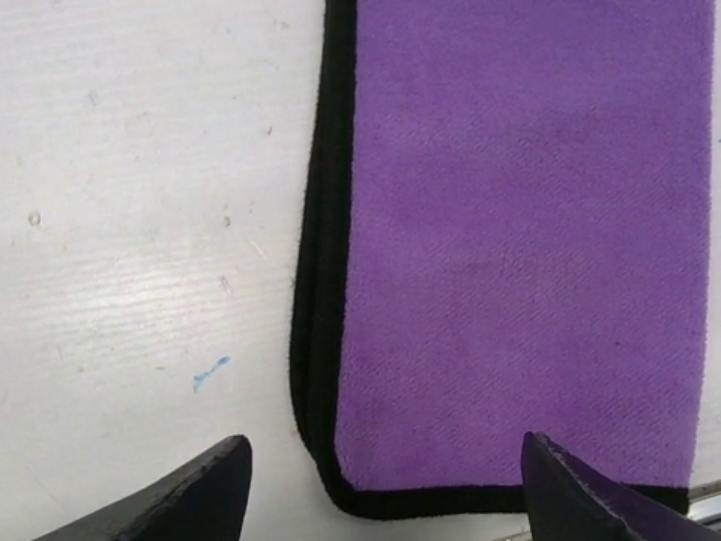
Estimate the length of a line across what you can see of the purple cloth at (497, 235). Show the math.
Real size ≈ 13.6 cm
Edge pixels: (350, 233), (707, 240)
Size in the image = √((707 - 350)² + (240 - 233)²) = 357 px
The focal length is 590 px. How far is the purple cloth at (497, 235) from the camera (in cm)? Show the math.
Distance = focal length × real size / size in the image = 590 × 13.6 / 357 = 22.5 cm
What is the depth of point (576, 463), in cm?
12.3
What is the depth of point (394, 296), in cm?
21.1
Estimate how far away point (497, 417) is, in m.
0.210
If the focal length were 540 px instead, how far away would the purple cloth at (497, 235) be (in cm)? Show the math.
Distance = focal length × real size / size in the image = 540 × 13.6 / 357 = 20.6 cm
